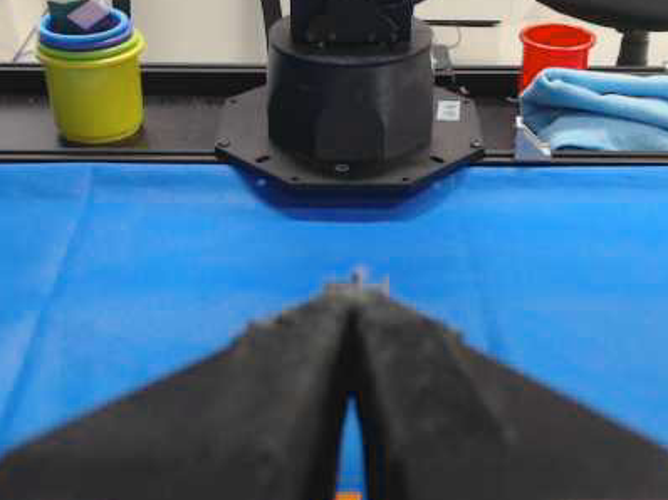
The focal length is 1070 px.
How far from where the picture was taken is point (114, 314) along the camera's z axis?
1.951 ft

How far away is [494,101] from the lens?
2.853 ft

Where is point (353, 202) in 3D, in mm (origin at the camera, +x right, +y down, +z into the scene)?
(13, -32, 711)

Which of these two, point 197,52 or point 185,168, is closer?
point 185,168

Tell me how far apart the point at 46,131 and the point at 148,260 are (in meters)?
0.223

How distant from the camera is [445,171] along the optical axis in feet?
2.379

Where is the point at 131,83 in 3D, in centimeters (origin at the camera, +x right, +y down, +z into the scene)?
(-15.0, -12.4, 79.4)

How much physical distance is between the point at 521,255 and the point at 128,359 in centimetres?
24.8

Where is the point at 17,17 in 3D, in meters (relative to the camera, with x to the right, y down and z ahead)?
(-0.624, -0.459, 2.121)

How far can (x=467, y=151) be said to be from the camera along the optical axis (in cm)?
73.8

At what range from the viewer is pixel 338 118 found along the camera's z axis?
0.696 m

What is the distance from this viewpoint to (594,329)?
584 millimetres

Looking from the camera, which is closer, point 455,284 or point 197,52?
point 455,284

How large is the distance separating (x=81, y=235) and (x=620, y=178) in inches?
14.47

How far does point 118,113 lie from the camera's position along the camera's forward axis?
31.30 inches

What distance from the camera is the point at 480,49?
5.152ft

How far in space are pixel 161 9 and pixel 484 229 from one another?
87.1 centimetres

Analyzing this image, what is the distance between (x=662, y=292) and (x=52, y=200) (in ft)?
1.290

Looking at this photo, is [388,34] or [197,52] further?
[197,52]

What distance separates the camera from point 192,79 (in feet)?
2.886

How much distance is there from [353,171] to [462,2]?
2.793 ft
